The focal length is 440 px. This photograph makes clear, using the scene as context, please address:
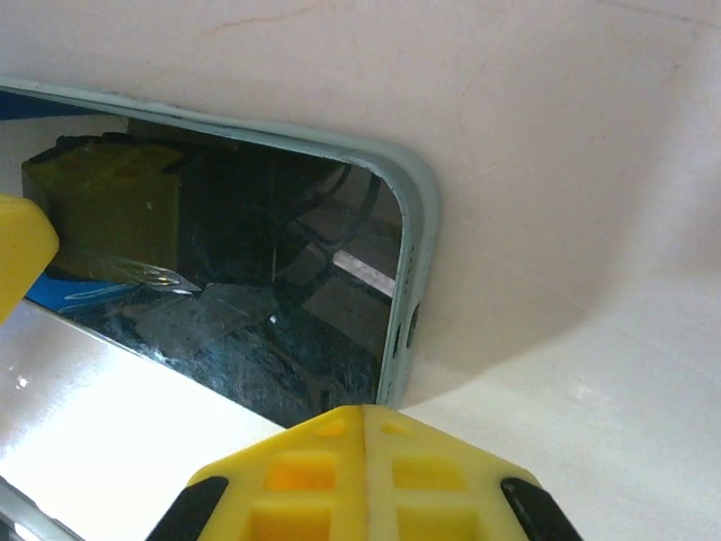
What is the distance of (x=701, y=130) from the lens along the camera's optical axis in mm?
72

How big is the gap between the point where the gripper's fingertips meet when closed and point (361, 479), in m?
0.03

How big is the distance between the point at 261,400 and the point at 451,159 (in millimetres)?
87

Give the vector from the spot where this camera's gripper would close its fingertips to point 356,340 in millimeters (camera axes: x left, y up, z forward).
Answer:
(2, 17, 14)

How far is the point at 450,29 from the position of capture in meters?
0.08

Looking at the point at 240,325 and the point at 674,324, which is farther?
the point at 240,325

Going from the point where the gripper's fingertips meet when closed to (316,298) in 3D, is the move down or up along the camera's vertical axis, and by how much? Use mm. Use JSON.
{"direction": "up", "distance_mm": 27}

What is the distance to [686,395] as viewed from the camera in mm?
86

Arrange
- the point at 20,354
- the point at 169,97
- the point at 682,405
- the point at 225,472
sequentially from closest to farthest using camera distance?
the point at 225,472 → the point at 682,405 → the point at 169,97 → the point at 20,354

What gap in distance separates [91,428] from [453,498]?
0.18 meters

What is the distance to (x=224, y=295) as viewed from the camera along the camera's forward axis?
0.395 ft

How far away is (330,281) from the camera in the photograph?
0.346 ft

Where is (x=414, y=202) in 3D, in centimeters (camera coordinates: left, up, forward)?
(-1.2, 1.4, 9.3)

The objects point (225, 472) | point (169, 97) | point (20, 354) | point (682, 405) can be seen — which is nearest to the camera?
point (225, 472)

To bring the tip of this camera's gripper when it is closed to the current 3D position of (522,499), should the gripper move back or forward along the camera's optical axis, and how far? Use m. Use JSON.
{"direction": "back", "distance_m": 0.035}

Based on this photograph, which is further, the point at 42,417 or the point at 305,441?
the point at 42,417

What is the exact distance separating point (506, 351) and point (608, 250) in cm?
3.0

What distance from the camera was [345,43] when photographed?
90 millimetres

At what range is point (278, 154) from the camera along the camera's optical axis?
10.1 centimetres

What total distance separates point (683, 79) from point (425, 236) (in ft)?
0.17

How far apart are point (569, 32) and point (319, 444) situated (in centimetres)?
8.2

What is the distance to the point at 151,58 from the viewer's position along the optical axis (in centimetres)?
11.0

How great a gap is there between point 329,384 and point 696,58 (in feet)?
0.33

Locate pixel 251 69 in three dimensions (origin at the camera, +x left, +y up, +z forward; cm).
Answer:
(2.4, 4.6, 10.0)

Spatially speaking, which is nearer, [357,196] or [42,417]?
[357,196]

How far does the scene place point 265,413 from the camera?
132 millimetres

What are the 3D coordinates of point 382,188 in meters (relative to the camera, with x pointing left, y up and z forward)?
(-0.005, 0.017, 0.094)
